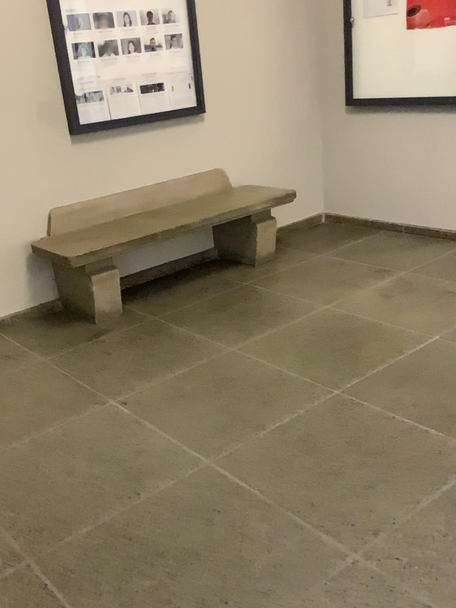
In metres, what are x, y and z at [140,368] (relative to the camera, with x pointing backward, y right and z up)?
(-3.17, -0.41, -0.30)

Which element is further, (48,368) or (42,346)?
(42,346)

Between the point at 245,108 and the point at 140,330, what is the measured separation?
195 centimetres

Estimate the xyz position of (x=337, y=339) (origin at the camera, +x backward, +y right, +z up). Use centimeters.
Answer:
(-325, 53, -17)

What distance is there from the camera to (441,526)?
1955 mm

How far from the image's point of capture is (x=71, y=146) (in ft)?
12.9

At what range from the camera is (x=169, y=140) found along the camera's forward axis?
4.38 m

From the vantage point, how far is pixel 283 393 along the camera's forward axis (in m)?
2.81

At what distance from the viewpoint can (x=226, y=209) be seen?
13.7 ft

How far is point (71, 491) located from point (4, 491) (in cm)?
24

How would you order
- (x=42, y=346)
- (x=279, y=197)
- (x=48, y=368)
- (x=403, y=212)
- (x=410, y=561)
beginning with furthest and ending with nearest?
1. (x=403, y=212)
2. (x=279, y=197)
3. (x=42, y=346)
4. (x=48, y=368)
5. (x=410, y=561)

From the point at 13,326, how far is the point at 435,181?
9.45 ft

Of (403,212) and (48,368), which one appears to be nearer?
(48,368)

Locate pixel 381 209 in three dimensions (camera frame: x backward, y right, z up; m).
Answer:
(-4.99, 1.13, 0.69)

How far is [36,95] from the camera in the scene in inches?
147

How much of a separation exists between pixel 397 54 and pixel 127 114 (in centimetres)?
183

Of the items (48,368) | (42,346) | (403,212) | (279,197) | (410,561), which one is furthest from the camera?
(403,212)

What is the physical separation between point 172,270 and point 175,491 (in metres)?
2.39

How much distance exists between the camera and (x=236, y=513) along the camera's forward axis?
2.10 metres

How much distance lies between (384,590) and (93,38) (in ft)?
10.9

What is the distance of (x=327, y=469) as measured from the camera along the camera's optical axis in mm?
2276

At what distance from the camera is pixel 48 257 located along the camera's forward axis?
12.6 ft
